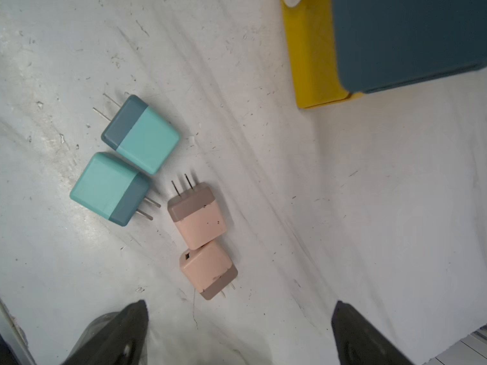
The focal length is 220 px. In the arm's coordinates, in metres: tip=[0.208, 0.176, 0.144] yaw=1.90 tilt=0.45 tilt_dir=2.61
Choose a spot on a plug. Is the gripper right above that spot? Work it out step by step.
Plug: at (193, 209)
Spot straight below the gripper: (200, 230)
Offset right in the picture: about -0.006 m
Offset up in the picture: about 0.019 m
Picture right, in the arm's axes = (cos(yaw), sin(yaw)) = (cos(1.90), sin(1.90)) = (-0.323, 0.946)
Picture up, in the arm's axes = (-sin(yaw), cos(yaw)) = (-0.946, -0.323)
Move = offset right * picture right + offset up * picture up = -0.006 * (-0.323, 0.946) + 0.019 * (-0.946, -0.323) = (-0.016, -0.012) m
Goal = tip + move = (0.208, 0.176) + (-0.016, -0.012) = (0.192, 0.164) m
Distance to move = sqrt((-0.016)^2 + (-0.012)^2) = 0.02000 m
Lined up (within 0.02 m)? 0.02000 >= 0.02, so no
